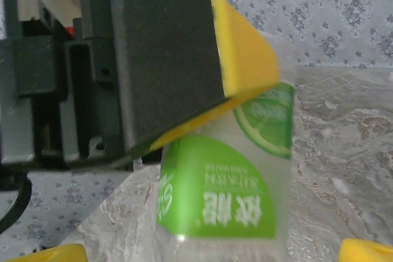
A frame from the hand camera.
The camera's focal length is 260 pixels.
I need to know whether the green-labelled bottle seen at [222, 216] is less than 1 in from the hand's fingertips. Yes
